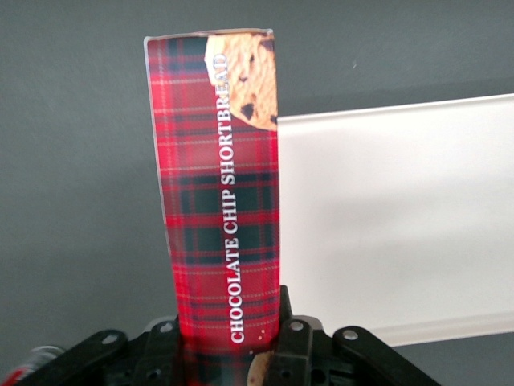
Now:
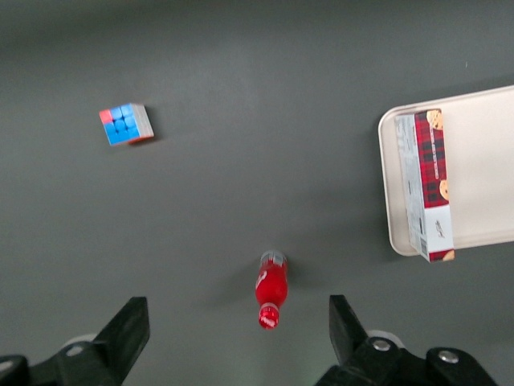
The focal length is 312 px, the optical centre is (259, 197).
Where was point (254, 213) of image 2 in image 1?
[15, 287]
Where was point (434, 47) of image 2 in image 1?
[298, 37]
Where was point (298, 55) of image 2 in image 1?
[80, 29]
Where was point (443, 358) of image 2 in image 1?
on the gripper
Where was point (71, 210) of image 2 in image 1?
out of view
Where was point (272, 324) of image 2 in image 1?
out of view
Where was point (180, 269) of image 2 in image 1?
out of view
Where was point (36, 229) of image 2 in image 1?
out of view
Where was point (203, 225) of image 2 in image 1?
out of view
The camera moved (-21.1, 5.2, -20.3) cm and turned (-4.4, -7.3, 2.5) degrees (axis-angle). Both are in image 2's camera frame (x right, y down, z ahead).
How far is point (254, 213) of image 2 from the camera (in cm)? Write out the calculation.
In image 1: (15, 287)
Lens distortion: small
With the camera's turn undone = (15, 287) rotated by (4.4, 7.3, -2.5) degrees = (80, 264)
Disparity in x = 80 − 254 = -174 px
Pixels from centre = 80 − 259 = -179 px
Depth = (focal length × move right − pixels from centre × move ahead) / disparity = (312 × (-21.1) − (-179) × (-20.3)) / (-174) = (-6583.2 − 3633.7) / (-174) = -10216.9 / (-174) = 58.7 cm
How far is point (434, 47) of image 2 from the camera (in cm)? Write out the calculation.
In image 1: (298, 37)
Lens distortion: small
With the camera's turn undone = (298, 37) rotated by (4.4, 7.3, -2.5) degrees = (334, -1)
Disparity in x = 334 − 434 = -100 px
Pixels from centre = 334 − 259 = 75 px
Depth = (focal length × move right − pixels from centre × move ahead) / disparity = (312 × (-21.1) − 75 × (-20.3)) / (-100) = (-6583.2 − (-1522.5)) / (-100) = -5060.7 / (-100) = 50.6 cm
